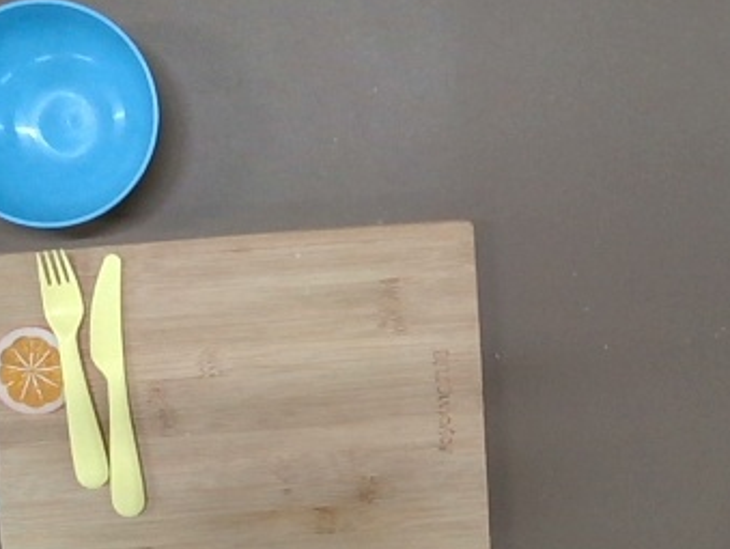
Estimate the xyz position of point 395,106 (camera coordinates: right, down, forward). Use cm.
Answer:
(1.9, -11.0, 55.3)

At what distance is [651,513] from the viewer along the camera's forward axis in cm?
58.7

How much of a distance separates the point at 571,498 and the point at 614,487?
0.03m

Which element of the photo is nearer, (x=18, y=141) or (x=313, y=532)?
(x=18, y=141)

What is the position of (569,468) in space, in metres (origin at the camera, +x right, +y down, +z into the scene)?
(0.139, 0.133, 0.580)

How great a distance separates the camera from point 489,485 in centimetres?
57.7

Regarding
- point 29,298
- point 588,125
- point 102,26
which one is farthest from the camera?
point 588,125

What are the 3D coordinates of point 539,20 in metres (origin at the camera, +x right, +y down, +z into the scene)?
(0.113, -0.166, 0.556)

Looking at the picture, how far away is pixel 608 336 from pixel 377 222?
0.573 ft

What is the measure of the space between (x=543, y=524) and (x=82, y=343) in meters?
0.34

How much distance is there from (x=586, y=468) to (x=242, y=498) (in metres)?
0.24

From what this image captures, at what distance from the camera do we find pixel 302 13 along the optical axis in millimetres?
543

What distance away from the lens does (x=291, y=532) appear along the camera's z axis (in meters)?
0.56

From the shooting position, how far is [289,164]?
55.0 centimetres

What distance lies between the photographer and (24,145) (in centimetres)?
51.9

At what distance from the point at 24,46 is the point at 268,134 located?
161mm

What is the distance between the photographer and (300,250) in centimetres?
54.1

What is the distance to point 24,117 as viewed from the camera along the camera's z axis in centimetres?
51.8

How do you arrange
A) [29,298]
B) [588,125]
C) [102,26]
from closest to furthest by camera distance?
[102,26] → [29,298] → [588,125]

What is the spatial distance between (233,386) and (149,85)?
19.9 cm

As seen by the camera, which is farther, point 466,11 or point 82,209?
point 466,11

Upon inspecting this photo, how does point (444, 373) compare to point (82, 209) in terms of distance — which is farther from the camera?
point (444, 373)

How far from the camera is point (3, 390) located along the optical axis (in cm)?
53.1
